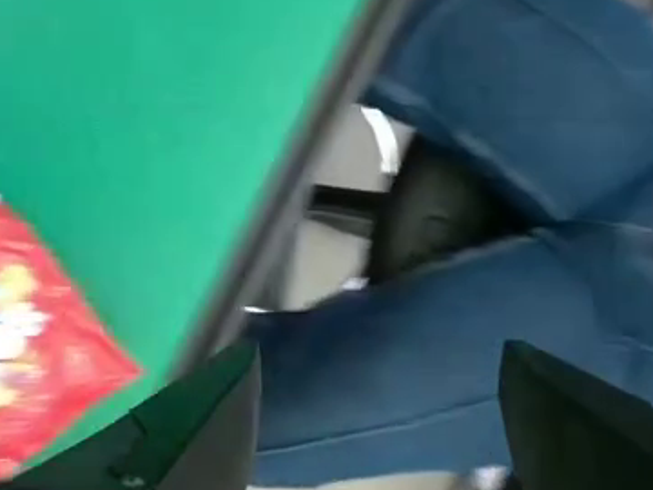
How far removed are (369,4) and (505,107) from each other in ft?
0.870

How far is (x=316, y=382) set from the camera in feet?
1.378

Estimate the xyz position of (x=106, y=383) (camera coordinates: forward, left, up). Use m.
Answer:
(0.177, 0.068, -0.043)

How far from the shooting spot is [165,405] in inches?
2.91

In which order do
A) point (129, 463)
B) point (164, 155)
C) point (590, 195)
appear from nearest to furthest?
point (129, 463), point (164, 155), point (590, 195)

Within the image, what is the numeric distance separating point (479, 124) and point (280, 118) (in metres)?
0.302

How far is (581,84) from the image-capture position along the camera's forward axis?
0.473 meters

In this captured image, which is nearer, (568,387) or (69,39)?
(568,387)

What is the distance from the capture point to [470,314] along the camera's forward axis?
0.464 m

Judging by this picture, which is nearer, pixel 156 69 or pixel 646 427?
pixel 646 427

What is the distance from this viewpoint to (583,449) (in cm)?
7.5

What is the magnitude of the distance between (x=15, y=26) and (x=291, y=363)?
31.4cm

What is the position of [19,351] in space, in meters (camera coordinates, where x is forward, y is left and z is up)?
(0.159, 0.086, -0.030)

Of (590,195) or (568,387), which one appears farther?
(590,195)

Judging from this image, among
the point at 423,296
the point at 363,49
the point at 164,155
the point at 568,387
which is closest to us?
the point at 568,387

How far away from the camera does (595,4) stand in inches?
19.23

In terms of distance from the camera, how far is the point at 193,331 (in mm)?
209

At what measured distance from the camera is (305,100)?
0.743ft

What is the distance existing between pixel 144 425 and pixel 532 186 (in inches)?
19.42

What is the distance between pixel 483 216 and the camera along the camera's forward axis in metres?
0.560

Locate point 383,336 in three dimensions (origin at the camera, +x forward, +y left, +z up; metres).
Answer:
(0.439, -0.042, -0.069)

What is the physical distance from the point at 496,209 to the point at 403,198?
0.098 metres

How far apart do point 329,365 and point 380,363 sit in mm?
37
